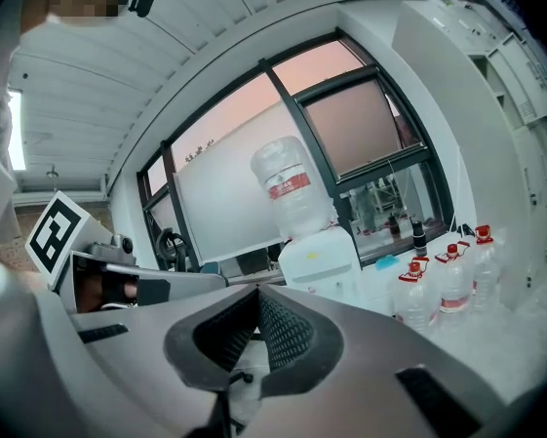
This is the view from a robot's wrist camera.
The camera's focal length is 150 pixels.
**Question:** Is point (322, 126) or is point (248, 168) the farther one from the camera? Tell me briefly.
**Answer:** I think point (248, 168).

**Question:** Is point (204, 252) or is point (374, 244) the farther one from the camera? Tell me briefly.
**Answer:** I think point (204, 252).

**Question:** Is point (369, 251) or is point (147, 161) the farther one from the camera? Tell me briefly.
**Answer:** I think point (147, 161).

**Question:** Length of the straight line joining point (369, 251) and point (264, 83)? Tell me briefly.
**Answer:** Roughly 1.93 m in a straight line.

**Question:** the camera and point (264, 83) less than 0.5 m apart? Write 1 for yes and 0 for no.
**Answer:** 0

**Question:** Could you work out the distance between point (322, 126) and point (374, 244)? Tell me briefly.
**Answer:** Around 1.16 m.

